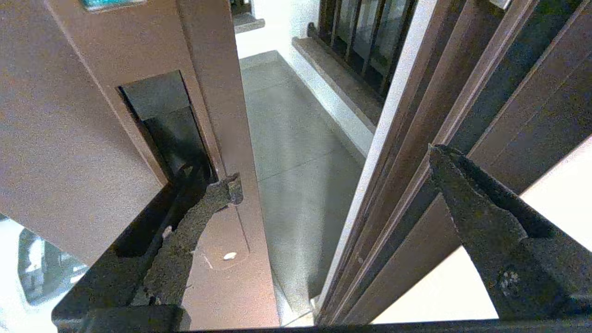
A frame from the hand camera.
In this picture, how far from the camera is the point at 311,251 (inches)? About 45.2 in
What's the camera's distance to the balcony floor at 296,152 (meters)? About 1.387 m
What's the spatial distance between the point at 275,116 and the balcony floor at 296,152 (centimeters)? About 23.8 cm
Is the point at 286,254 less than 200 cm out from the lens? Yep
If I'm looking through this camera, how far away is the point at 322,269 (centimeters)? About 111.6 cm
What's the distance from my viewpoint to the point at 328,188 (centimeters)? About 129.9 cm
